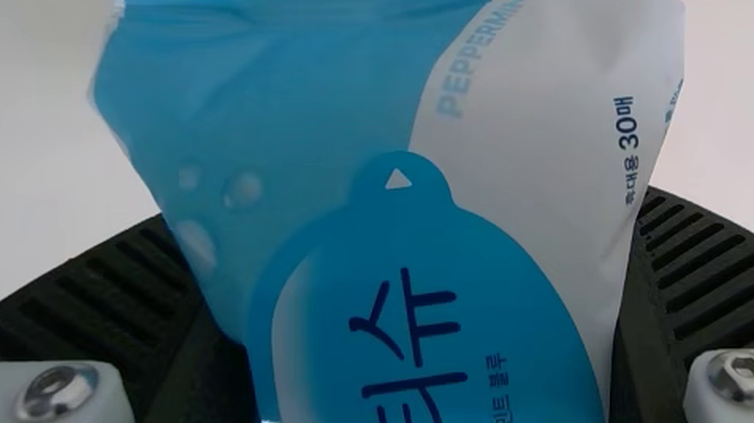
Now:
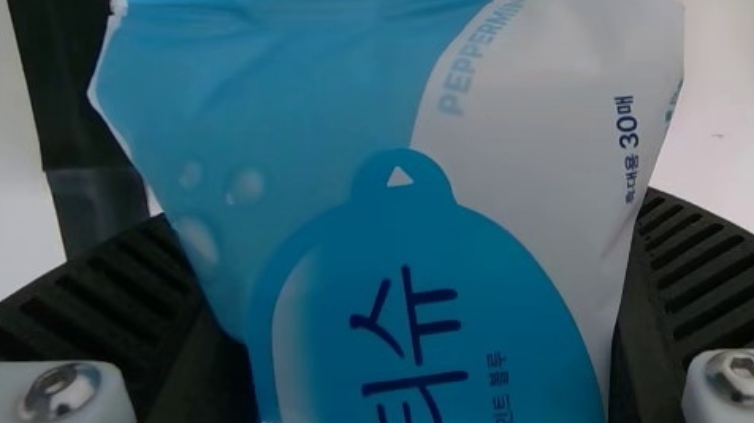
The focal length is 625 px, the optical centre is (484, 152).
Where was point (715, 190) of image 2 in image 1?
out of view
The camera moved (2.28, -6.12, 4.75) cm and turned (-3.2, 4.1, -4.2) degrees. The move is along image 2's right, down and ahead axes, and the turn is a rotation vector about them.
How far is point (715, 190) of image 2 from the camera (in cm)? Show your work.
Same point in image 1: out of view, so can't triangulate
Depth by eye ≈ 15.3 cm
